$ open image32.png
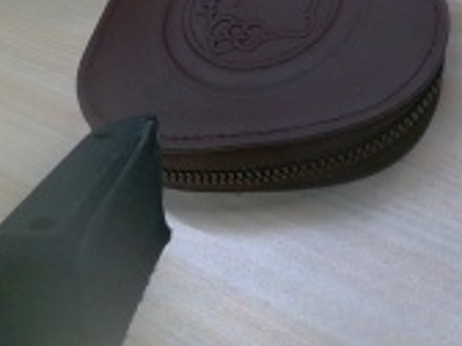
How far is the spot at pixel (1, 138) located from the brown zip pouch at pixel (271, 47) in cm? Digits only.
11.0
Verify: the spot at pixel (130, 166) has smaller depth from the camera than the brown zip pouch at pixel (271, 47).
yes
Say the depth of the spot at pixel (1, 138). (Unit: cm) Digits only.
22.2
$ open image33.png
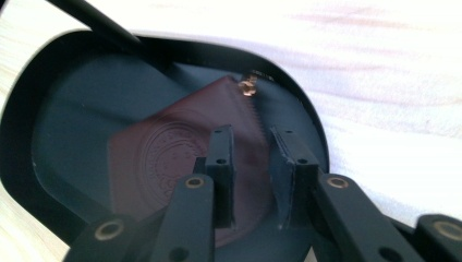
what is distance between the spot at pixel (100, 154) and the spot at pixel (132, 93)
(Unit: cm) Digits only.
5.9
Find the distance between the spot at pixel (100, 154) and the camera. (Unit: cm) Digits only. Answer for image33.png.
20.4
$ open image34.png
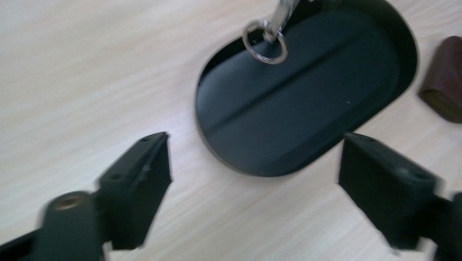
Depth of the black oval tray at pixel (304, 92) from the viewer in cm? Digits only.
28.3
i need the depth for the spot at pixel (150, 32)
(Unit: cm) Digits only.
26.8
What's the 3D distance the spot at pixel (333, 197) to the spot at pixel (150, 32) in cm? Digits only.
27.8
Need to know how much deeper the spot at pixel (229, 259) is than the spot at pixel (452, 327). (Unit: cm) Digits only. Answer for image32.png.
2.9
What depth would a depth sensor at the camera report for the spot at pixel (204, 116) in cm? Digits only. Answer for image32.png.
15.9
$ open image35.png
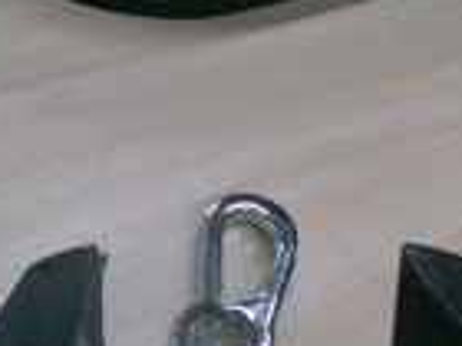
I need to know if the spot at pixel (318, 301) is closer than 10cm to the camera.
no
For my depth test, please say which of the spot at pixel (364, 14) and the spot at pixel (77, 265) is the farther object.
spot at pixel (364, 14)
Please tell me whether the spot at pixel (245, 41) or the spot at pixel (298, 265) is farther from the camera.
spot at pixel (245, 41)
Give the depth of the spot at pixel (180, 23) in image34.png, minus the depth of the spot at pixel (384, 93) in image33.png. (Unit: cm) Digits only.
14.4
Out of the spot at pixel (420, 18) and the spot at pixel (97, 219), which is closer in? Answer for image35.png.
spot at pixel (97, 219)
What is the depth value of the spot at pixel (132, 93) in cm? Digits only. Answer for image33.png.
20.5
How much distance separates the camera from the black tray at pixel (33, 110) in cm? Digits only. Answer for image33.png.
24.6
